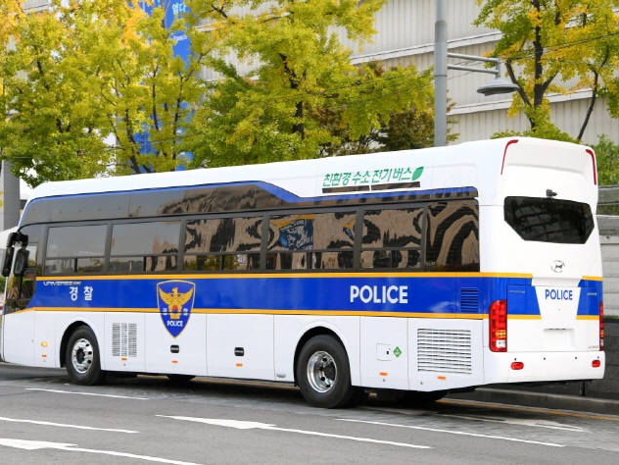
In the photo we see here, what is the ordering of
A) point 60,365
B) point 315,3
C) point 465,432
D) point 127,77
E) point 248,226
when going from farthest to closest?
point 127,77 → point 315,3 → point 60,365 → point 248,226 → point 465,432

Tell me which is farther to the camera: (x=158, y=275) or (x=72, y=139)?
(x=72, y=139)

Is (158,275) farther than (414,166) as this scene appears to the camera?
Yes

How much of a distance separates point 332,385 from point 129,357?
436 cm

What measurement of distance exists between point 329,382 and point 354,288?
1.38 metres

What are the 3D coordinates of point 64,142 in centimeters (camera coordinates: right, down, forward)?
(-701, -256, 2962)

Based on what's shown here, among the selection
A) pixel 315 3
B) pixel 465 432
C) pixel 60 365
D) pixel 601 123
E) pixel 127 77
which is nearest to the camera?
pixel 465 432

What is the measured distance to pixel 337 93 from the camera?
25.2 meters

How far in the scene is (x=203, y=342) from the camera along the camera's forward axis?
15850 mm

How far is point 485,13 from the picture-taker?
27.7 metres

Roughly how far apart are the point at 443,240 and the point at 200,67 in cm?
1748

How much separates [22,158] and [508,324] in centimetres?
2027

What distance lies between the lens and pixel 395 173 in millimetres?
13696

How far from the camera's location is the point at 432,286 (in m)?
13.0

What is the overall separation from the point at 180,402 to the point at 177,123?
14.5 metres

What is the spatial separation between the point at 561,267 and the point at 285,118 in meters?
12.8

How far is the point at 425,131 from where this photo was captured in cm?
3991

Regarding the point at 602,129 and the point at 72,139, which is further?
the point at 602,129

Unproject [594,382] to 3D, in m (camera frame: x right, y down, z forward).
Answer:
(4.12, 2.16, 15.01)

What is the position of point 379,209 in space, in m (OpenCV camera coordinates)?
(0.93, -0.30, 13.73)

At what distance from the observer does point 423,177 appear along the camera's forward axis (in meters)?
13.3

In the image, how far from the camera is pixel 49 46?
29868 mm

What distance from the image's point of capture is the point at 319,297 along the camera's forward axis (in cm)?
1428
